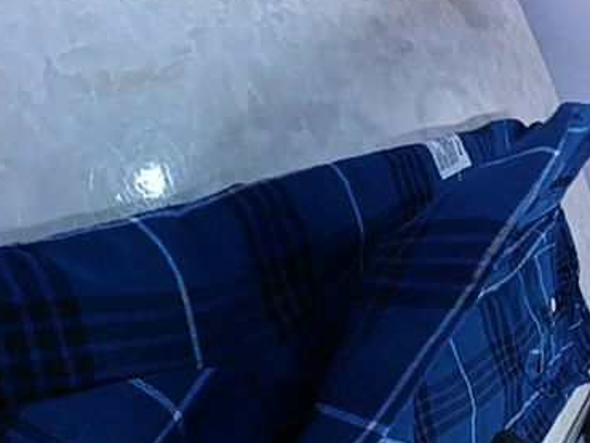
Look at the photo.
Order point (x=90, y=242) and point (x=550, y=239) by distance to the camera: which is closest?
Should be point (x=90, y=242).
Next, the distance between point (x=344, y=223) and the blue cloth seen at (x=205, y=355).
About 112 millimeters, straight-line.
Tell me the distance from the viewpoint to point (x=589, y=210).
Looks like 655 millimeters.
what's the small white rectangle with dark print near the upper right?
a label or tag
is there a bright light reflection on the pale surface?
yes, on the left side
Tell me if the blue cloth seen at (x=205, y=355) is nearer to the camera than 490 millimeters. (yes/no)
yes
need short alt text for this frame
Blue plaid garment on a pale, shiny surface
